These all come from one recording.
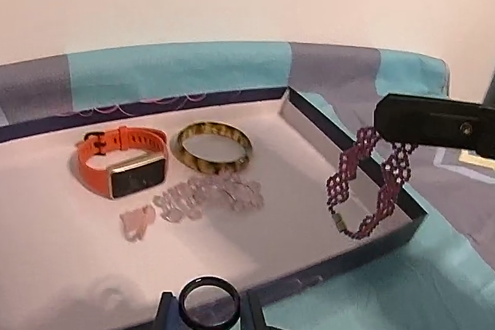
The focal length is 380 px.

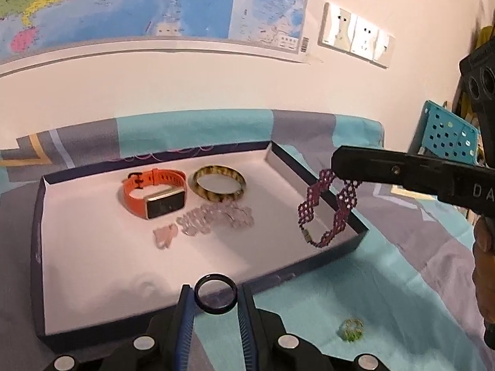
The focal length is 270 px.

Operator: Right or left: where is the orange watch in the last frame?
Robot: left
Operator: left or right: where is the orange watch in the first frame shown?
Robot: left
